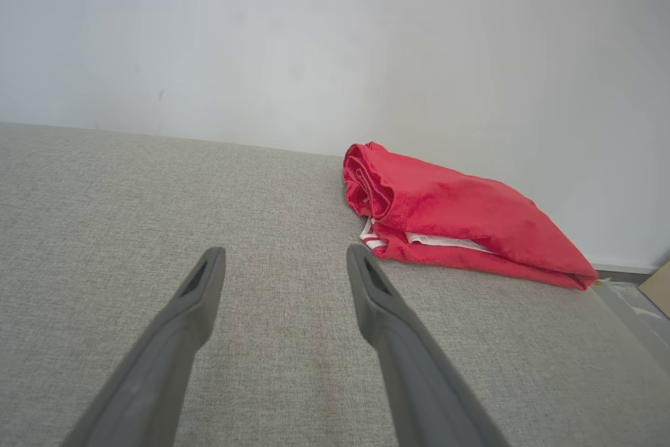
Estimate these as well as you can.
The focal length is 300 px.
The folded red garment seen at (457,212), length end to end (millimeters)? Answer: About 222mm
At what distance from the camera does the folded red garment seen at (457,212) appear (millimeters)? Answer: About 246mm
